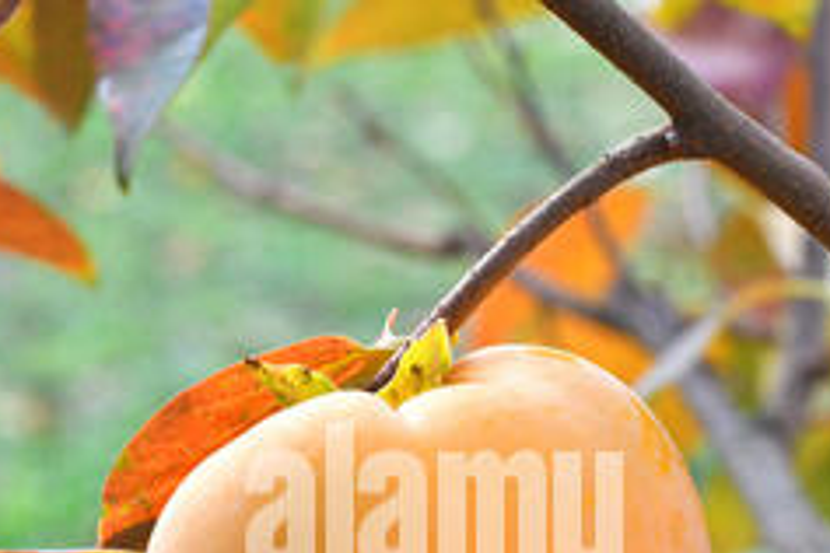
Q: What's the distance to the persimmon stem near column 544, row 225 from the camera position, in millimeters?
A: 394 mm
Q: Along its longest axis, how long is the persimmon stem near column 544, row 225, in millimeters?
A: 53 mm
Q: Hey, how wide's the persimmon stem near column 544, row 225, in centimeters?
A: 0.4 cm
